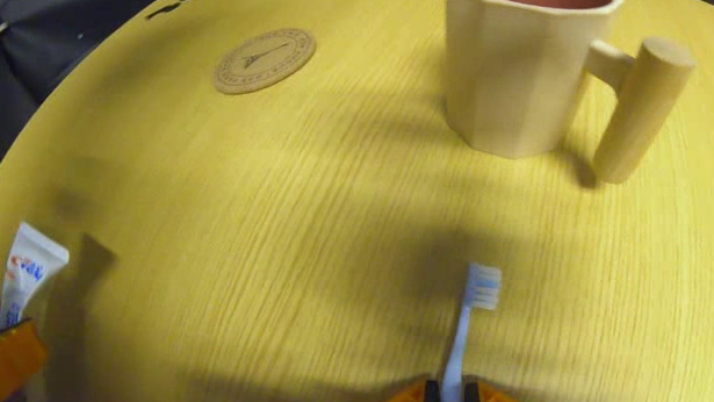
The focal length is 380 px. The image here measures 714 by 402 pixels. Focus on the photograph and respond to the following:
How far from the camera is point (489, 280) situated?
15.0 centimetres

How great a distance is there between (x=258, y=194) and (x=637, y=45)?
31.3 cm

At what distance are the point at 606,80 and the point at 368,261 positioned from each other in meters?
0.138

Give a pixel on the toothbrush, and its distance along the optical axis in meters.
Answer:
(463, 332), 0.139 meters

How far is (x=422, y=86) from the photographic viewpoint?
228mm

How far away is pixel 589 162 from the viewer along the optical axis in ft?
0.557

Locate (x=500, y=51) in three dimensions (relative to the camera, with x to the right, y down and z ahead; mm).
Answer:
(53, -68, 129)

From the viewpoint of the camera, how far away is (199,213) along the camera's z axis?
21.4cm

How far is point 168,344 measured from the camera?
173 millimetres

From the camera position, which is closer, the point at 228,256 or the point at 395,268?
the point at 395,268

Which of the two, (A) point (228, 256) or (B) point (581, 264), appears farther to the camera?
(A) point (228, 256)

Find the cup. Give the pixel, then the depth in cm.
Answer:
(521,71), 13.3 cm

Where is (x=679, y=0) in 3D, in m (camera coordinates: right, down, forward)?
(0.356, -0.294, 0.256)

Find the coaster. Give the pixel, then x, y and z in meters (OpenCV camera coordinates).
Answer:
(265, 59), at (-0.082, -0.132, 0.288)

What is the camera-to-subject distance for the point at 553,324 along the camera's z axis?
132mm

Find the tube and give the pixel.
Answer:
(26, 266)

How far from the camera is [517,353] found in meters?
0.130

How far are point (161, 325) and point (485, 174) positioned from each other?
0.658ft

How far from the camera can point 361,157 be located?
206mm

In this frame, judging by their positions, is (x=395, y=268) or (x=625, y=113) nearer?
(x=625, y=113)

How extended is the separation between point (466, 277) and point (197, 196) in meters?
0.169
